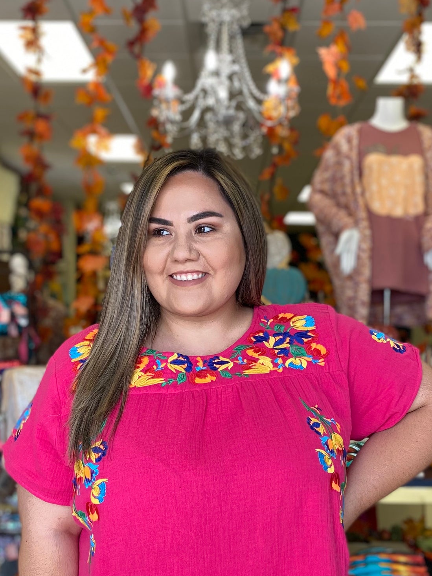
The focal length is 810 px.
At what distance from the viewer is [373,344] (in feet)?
4.31

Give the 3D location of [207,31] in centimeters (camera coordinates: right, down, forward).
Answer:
(-4, -130, 423)

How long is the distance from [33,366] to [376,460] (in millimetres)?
1742

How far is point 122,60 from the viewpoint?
559 cm

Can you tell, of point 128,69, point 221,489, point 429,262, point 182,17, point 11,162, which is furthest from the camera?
point 11,162

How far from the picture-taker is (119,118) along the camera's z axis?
7253 mm

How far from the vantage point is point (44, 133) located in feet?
12.9

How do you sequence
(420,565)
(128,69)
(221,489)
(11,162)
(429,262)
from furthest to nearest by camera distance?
1. (11,162)
2. (128,69)
3. (429,262)
4. (420,565)
5. (221,489)

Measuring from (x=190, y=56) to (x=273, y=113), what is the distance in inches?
66.4

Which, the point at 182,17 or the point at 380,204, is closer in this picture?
the point at 380,204

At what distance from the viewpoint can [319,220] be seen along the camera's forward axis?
346 centimetres

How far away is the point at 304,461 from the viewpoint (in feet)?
3.65

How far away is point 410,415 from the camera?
136 cm

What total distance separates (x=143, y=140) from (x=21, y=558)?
715 centimetres

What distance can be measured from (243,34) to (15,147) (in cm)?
402

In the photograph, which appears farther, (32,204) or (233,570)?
(32,204)

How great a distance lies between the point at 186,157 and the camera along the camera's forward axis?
1342 millimetres

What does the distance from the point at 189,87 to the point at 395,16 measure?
79.3 inches

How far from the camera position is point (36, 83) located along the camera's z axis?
4.17 m

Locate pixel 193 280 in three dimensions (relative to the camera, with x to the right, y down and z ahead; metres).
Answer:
(-0.04, -0.01, 1.28)

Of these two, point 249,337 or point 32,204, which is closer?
point 249,337

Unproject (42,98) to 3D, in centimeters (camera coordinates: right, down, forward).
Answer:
(-83, -91, 397)

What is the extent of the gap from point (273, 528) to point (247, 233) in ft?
1.63
